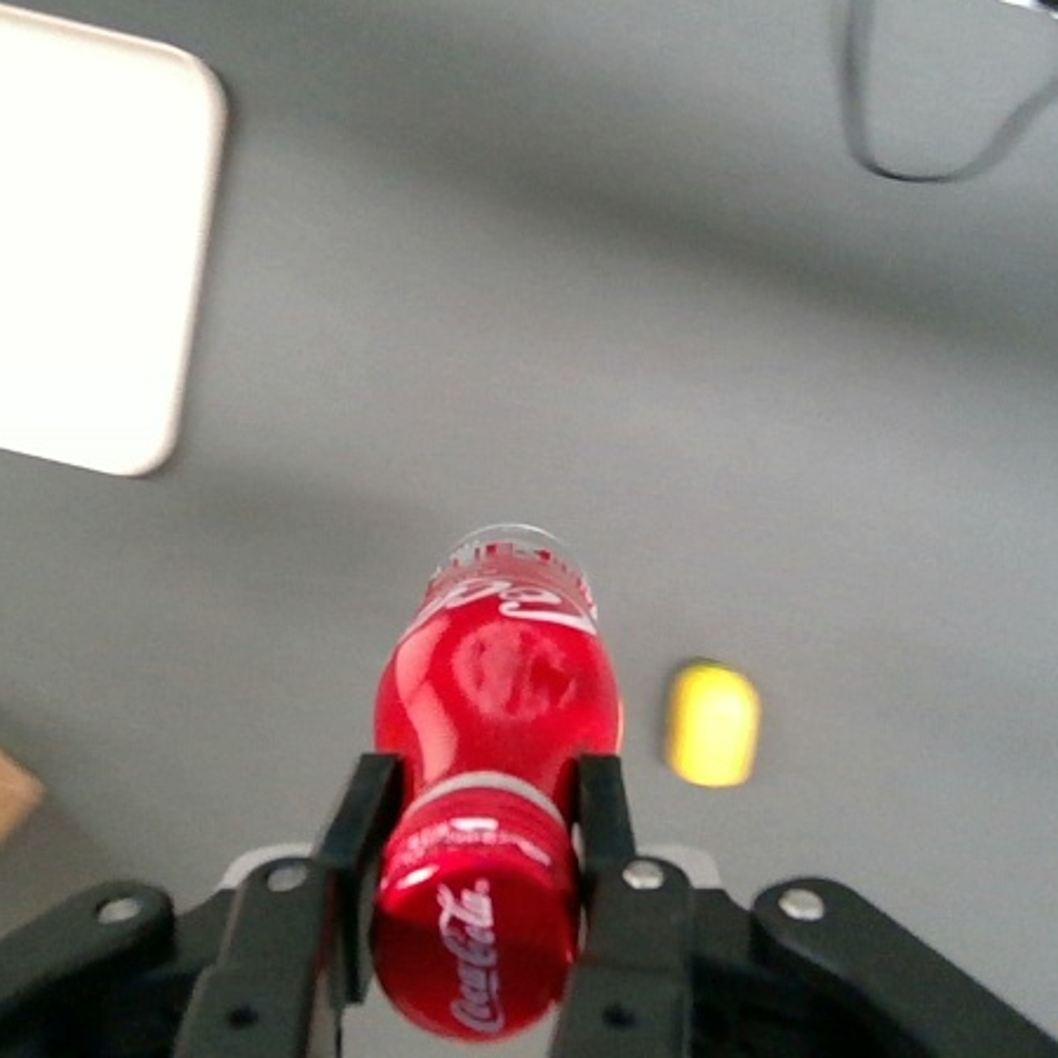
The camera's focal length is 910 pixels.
(1) Suppose a cable pulls the bottle near (485, 814) and the lemon toward the lens at the same speed. Does the bottle near (485, 814) arrive first?
Options: yes | no
Solution: yes
(2) Which side of the lemon would I tap, right or left as seen in the image, to move it farther from the bottle near (485, 814)?
Options: right | left
Solution: left
(3) Does the lemon miss out on being the less distant of it and the bottle near (485, 814) from the lens?
Options: no | yes
Solution: yes
(4) Taking error as where the robot ended minus where it should be, in image x increasing rightward: if it should be at the bottle near (485, 814) but ended at the lemon, is the error negative or positive?
Options: positive | negative
Solution: positive
